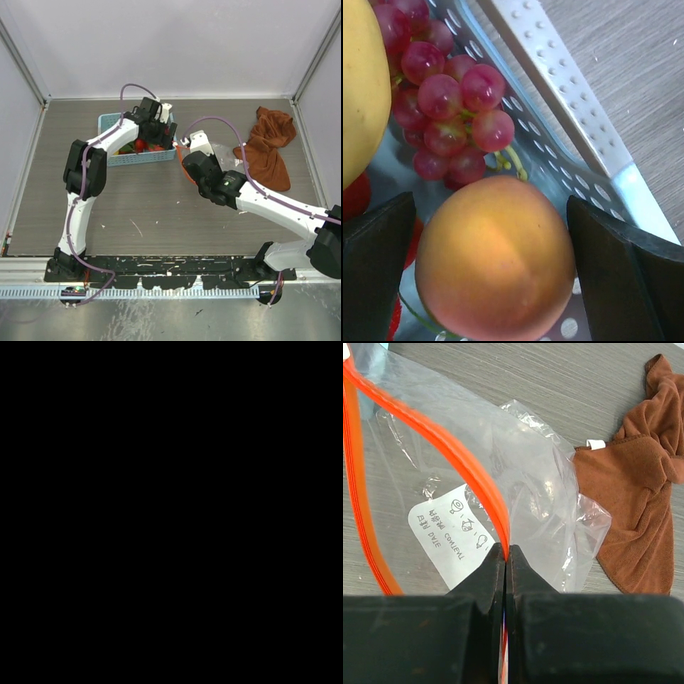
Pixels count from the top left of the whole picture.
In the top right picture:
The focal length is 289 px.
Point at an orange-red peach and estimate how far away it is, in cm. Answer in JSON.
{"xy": [494, 261], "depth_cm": 10.1}
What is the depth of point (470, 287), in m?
0.100
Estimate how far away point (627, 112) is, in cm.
18.3
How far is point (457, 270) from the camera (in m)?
0.102
